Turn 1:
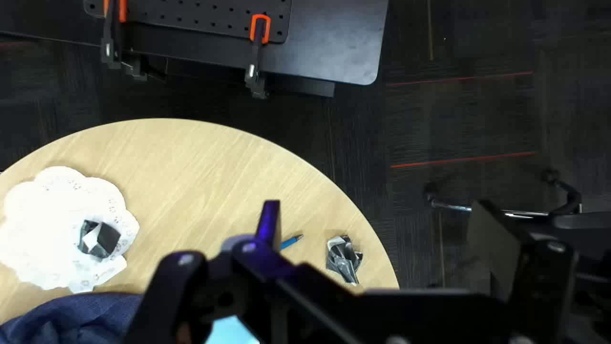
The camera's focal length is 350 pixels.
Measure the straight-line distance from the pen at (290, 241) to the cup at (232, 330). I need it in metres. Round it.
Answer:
0.2 m.
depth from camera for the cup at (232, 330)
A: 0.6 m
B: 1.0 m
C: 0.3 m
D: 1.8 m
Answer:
A
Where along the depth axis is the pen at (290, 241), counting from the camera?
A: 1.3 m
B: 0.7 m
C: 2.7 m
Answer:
B
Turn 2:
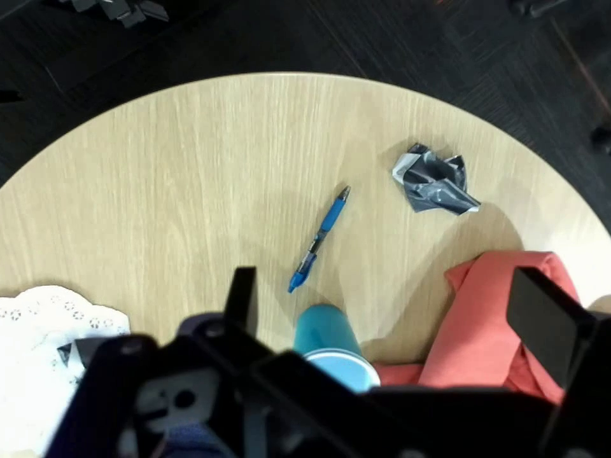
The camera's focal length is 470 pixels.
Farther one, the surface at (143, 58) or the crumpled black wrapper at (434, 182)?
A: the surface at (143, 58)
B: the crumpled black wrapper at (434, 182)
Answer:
A
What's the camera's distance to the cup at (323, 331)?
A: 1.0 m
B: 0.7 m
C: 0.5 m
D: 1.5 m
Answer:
C
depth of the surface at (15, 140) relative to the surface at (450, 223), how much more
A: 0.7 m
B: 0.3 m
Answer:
A
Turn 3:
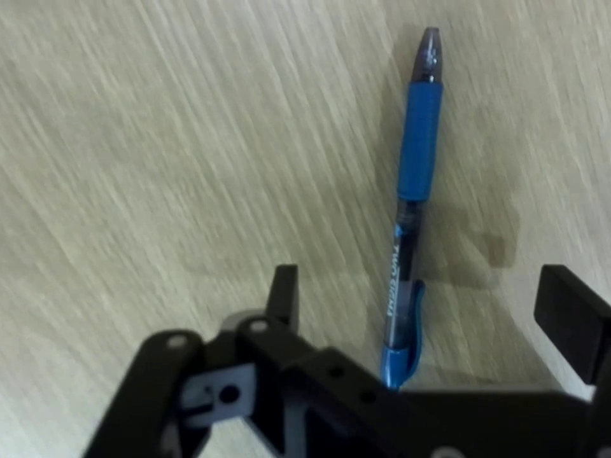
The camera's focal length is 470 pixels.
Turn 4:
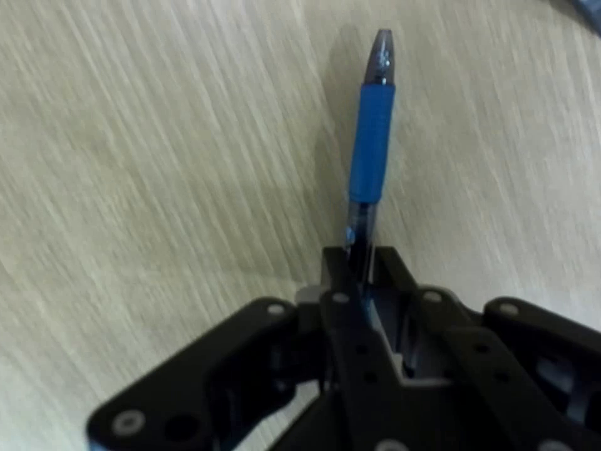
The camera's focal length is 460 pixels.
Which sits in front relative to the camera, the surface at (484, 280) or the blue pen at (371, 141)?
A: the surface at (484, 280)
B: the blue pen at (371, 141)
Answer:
B
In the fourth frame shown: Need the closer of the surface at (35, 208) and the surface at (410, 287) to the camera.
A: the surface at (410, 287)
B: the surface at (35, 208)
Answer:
A
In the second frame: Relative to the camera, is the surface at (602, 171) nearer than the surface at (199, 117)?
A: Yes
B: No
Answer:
B
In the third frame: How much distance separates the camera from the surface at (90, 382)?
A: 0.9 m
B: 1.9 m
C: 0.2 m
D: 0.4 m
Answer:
C
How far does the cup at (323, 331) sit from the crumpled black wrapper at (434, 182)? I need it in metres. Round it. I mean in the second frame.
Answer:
0.2 m.
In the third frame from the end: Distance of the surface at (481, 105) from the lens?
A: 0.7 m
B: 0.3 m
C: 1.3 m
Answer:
C
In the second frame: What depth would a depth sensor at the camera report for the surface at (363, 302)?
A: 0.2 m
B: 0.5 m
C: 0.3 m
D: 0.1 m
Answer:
B
